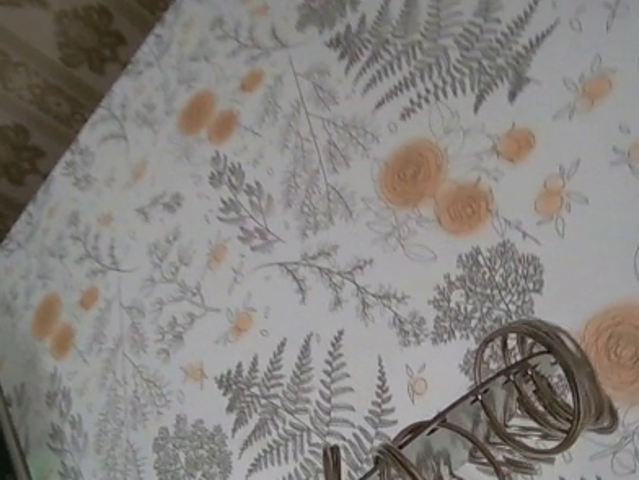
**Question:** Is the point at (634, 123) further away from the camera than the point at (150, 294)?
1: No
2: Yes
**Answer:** 1: No

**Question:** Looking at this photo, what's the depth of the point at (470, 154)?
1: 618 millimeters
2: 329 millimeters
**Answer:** 2: 329 millimeters

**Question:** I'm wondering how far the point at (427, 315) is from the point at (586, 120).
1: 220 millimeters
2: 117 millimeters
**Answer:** 2: 117 millimeters

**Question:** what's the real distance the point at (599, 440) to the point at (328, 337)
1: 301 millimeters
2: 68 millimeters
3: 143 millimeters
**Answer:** 3: 143 millimeters

